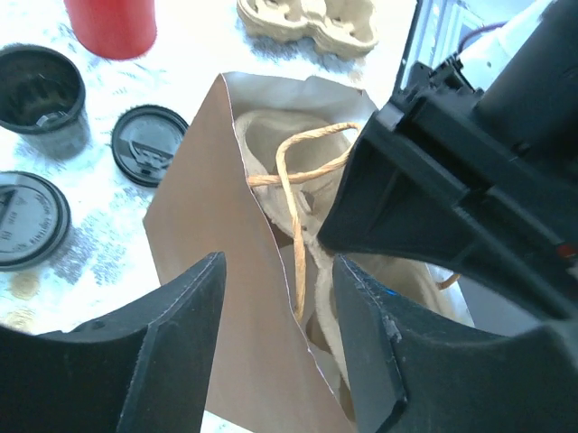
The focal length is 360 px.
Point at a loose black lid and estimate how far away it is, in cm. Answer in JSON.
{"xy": [149, 145], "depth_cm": 41.5}
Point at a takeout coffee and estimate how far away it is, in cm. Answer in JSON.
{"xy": [26, 221], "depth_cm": 30.3}
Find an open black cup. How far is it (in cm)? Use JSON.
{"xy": [41, 95], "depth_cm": 39.0}
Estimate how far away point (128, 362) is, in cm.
5.9
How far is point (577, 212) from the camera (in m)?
0.104
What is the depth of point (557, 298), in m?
0.111
